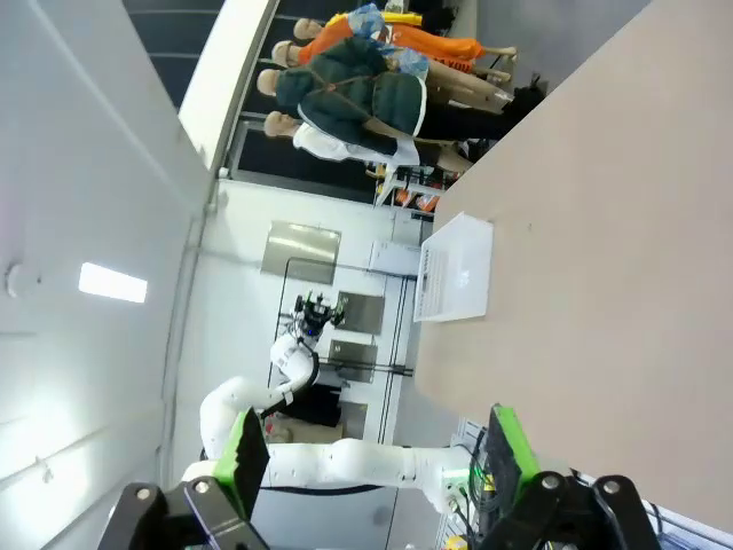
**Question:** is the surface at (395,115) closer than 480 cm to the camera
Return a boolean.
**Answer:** True

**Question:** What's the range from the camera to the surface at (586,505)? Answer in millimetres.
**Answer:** 83 mm.

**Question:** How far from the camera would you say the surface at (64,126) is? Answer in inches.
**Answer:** 59.1 in.

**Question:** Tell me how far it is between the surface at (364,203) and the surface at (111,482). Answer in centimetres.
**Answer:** 369.5 cm.

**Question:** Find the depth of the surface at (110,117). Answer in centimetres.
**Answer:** 190.4 cm.

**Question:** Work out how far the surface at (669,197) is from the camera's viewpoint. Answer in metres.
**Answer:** 0.363 m.

